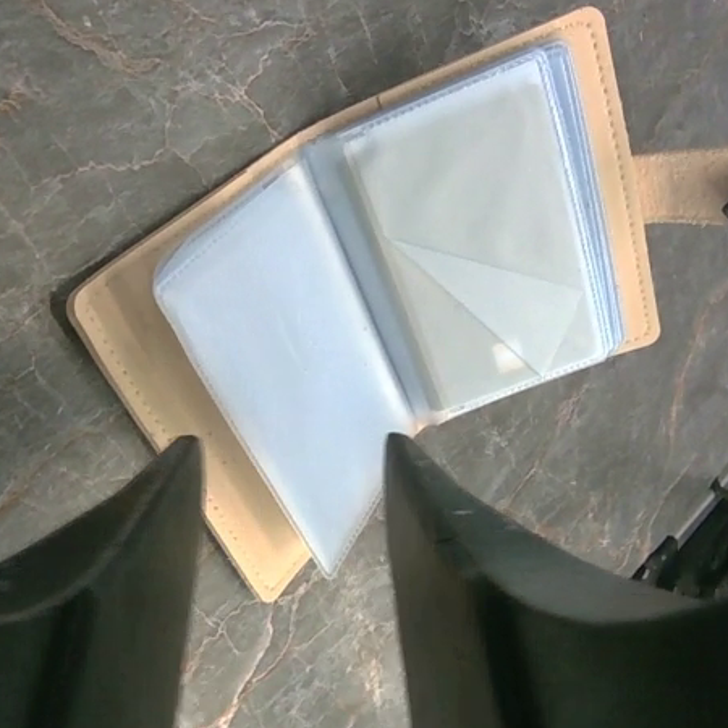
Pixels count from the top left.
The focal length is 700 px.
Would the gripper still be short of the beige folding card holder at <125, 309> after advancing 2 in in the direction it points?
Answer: no
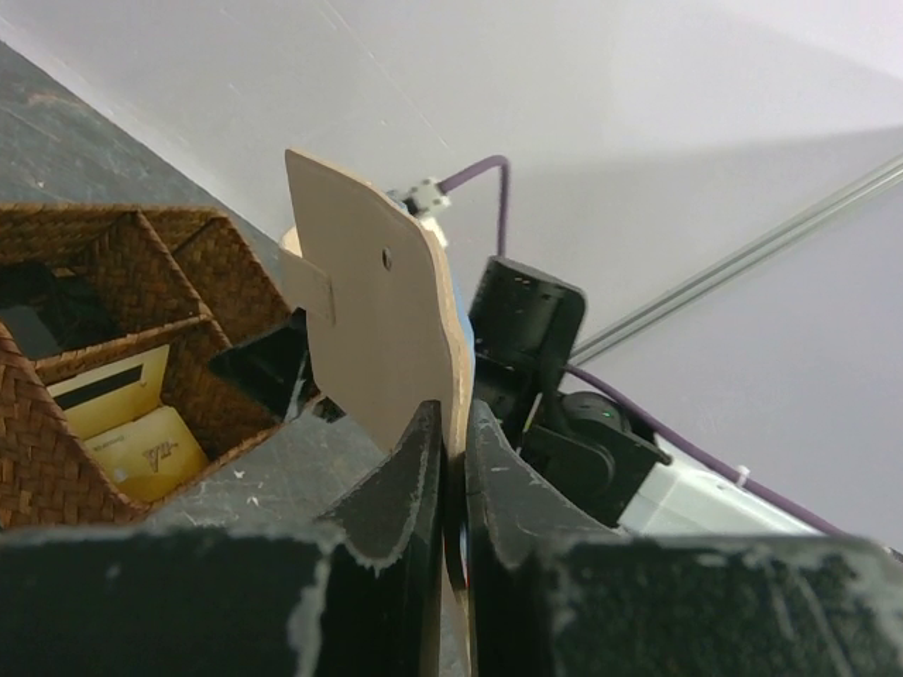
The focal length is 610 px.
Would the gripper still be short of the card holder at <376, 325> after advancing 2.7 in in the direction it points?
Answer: no
